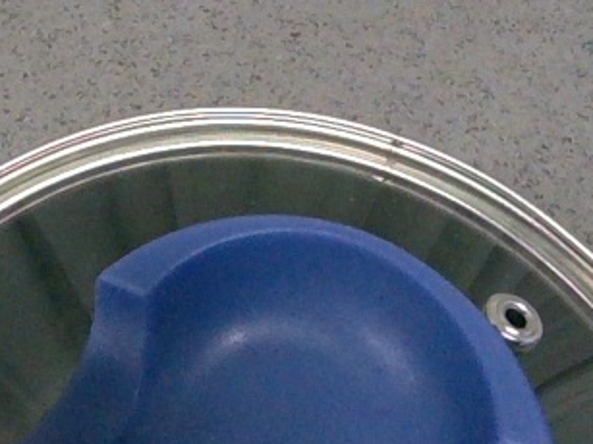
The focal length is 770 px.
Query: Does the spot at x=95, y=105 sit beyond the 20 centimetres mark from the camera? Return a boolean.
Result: True
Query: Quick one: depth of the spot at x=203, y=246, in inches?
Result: Roughly 3.6 inches from the viewpoint.
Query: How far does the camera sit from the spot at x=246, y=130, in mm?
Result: 158 millimetres, roughly.
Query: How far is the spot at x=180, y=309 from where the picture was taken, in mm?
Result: Close to 91 millimetres.
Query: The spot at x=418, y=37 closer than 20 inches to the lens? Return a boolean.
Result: True
